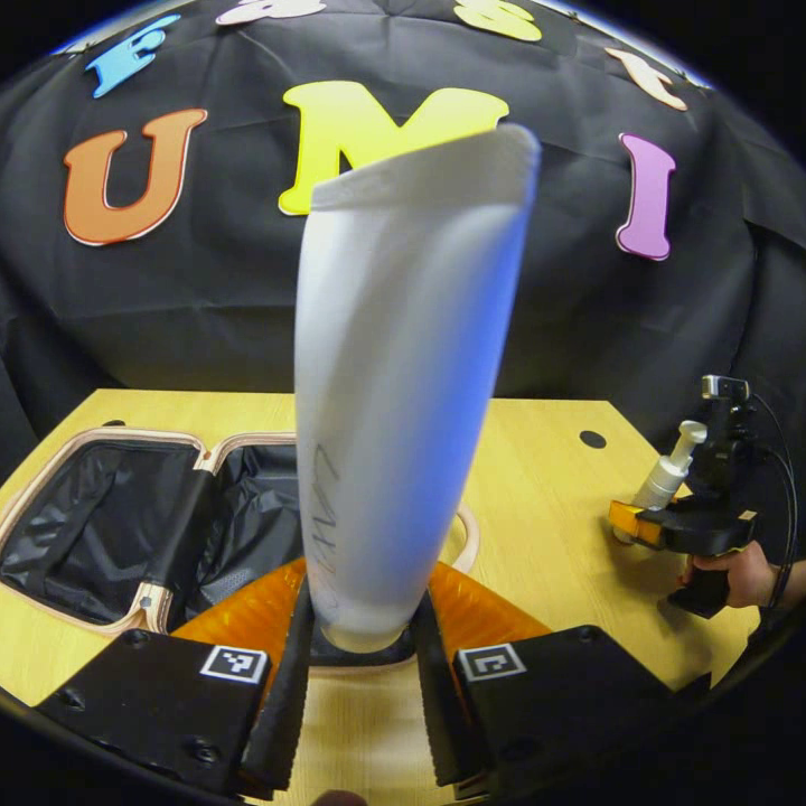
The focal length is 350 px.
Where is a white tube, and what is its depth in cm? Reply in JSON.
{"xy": [399, 381], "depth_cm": 5.4}
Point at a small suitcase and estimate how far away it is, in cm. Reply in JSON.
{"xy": [124, 526], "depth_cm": 28.6}
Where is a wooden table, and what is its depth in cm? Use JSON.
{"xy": [540, 526], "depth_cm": 37.6}
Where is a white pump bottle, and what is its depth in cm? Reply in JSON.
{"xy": [663, 481], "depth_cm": 28.4}
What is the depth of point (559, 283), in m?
0.48
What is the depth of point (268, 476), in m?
0.41
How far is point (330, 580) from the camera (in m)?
0.08
